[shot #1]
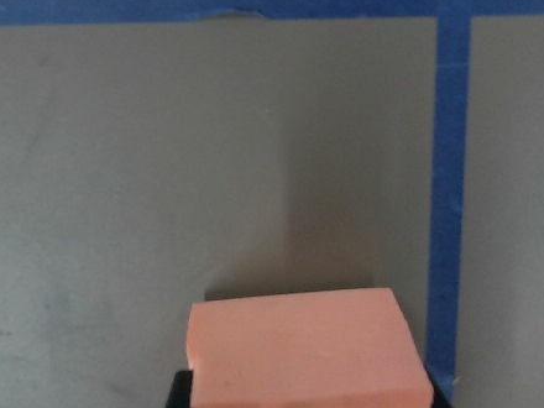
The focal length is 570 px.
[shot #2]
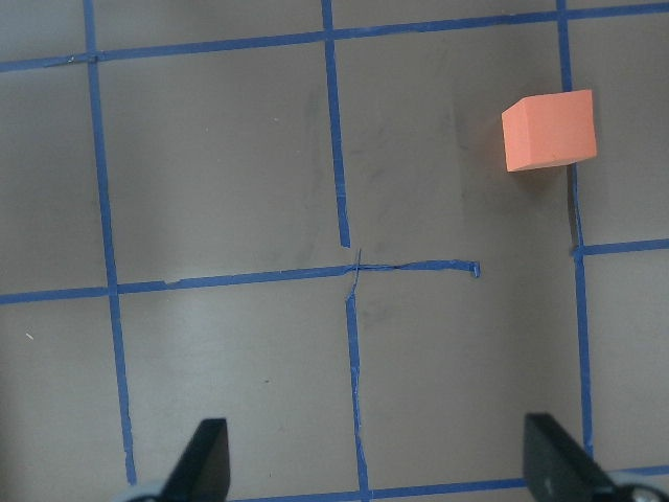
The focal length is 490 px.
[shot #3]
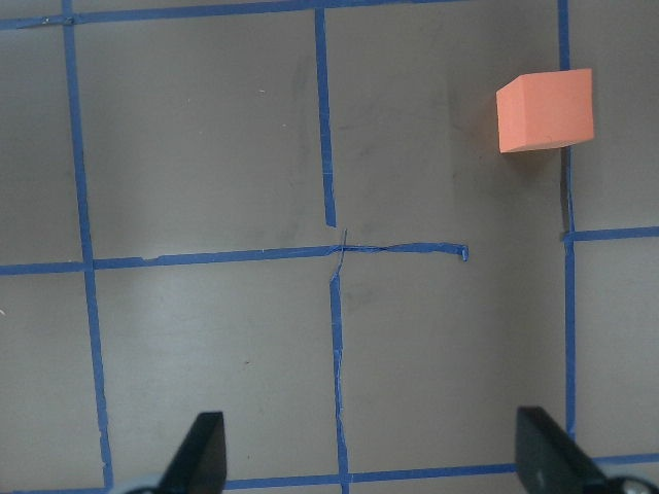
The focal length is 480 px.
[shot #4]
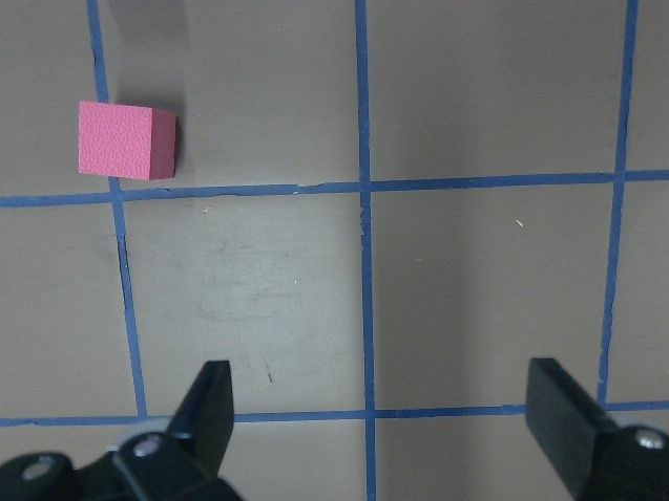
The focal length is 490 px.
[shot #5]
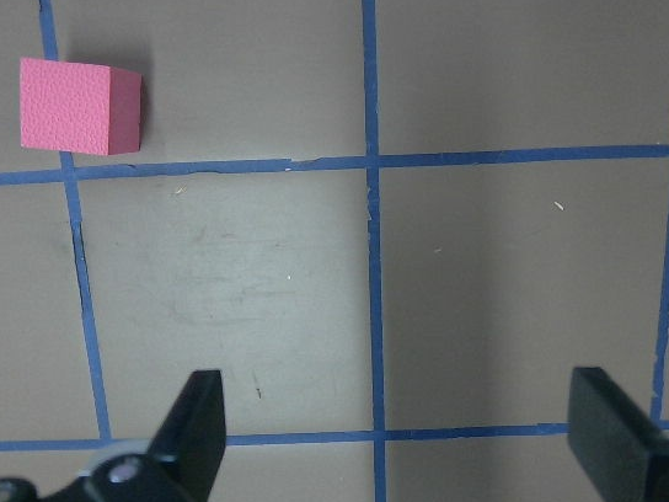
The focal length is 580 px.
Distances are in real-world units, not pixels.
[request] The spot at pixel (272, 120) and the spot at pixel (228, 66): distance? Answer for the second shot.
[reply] 2.7 in
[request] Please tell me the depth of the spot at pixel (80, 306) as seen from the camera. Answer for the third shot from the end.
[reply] 18.9 in
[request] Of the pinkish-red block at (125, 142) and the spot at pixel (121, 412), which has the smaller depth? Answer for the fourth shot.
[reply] the pinkish-red block at (125, 142)
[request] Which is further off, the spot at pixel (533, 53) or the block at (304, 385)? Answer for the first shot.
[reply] the spot at pixel (533, 53)
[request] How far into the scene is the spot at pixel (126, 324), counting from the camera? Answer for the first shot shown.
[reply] 7.4 in
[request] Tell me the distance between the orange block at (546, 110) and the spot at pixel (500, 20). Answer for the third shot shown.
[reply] 4.6 in
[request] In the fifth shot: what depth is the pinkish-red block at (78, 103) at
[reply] 15.2 in
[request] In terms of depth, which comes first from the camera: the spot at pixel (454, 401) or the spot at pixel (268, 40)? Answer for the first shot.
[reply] the spot at pixel (268, 40)
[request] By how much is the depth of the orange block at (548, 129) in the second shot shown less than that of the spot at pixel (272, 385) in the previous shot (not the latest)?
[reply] 3.1 in
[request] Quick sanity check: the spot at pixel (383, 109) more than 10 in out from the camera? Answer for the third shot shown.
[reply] yes
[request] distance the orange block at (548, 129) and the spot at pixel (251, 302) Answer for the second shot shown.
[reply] 12.9 in
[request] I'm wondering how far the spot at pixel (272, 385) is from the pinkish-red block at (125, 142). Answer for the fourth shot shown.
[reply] 10.8 in
